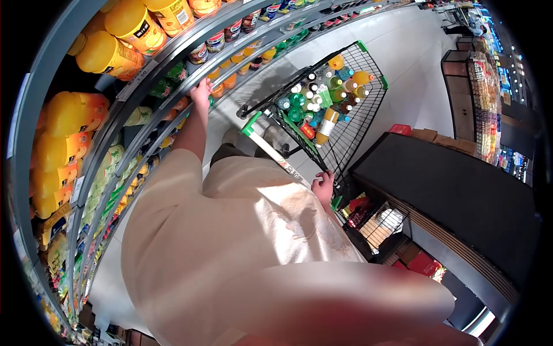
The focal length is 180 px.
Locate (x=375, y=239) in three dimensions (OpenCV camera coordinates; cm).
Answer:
(84.3, 54.5, 128.2)

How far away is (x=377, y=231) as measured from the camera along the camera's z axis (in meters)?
1.265

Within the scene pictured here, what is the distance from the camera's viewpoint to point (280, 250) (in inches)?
8.46

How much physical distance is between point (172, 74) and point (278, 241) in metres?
0.503

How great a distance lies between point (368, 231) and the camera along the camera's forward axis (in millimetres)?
1347

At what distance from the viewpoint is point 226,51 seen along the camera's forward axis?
47.7 centimetres

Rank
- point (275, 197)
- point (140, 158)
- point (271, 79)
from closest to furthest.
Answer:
1. point (275, 197)
2. point (140, 158)
3. point (271, 79)

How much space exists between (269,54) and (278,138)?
759mm

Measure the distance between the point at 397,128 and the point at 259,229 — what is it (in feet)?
7.762

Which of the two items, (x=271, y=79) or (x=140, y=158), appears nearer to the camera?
(x=140, y=158)

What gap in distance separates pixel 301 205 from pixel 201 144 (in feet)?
1.068

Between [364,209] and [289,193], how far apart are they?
1.755 m

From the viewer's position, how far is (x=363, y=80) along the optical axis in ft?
3.093

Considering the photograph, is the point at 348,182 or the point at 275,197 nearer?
the point at 275,197

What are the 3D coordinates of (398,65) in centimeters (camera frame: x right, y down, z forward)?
(174.9, -159.9, 171.4)

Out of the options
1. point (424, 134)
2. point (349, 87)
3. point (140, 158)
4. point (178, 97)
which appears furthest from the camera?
point (424, 134)

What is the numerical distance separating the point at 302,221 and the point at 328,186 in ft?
1.298

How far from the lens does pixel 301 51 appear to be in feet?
4.514

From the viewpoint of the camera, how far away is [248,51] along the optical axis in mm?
783

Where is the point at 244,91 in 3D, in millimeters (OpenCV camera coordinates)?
(-276, -721, 1355)

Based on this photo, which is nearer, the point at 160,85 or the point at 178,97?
the point at 160,85

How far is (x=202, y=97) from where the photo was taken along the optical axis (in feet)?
1.710

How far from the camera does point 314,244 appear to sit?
26.9 centimetres
